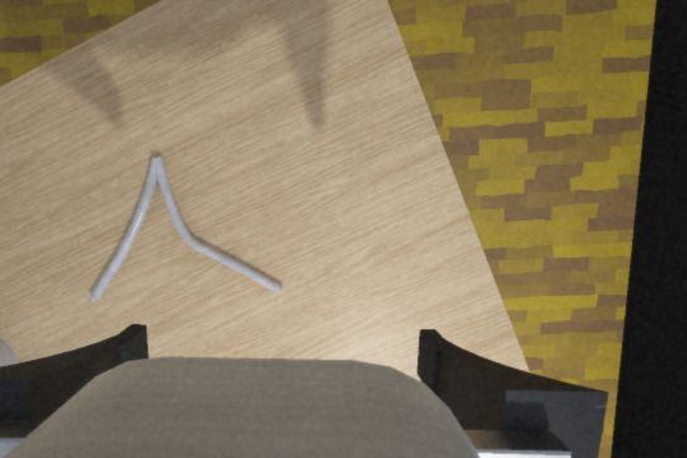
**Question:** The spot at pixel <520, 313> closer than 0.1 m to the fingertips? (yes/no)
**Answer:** no

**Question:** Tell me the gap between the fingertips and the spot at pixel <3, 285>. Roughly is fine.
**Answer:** 0.27 m

